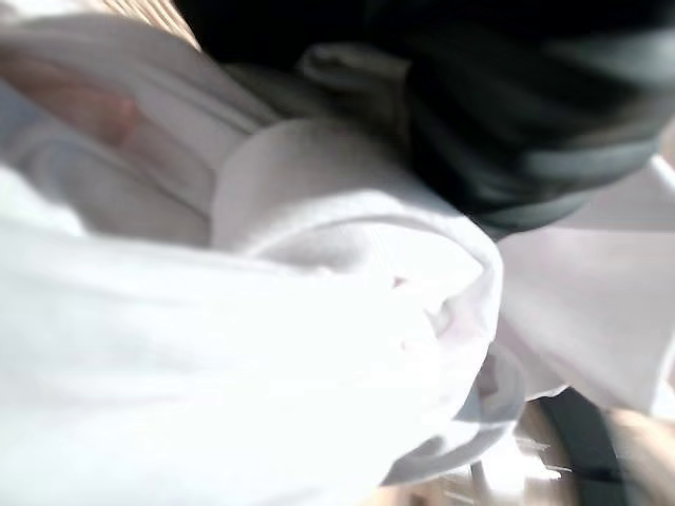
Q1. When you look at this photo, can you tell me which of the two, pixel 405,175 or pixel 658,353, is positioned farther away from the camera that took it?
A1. pixel 658,353

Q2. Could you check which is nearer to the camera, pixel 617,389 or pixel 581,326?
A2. pixel 617,389

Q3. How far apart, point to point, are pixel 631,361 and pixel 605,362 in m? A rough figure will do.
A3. 0.01

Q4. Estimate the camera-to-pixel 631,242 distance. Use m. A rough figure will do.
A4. 0.09

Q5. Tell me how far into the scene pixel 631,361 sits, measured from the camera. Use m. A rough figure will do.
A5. 0.12

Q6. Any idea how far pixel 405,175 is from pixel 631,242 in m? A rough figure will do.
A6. 0.07

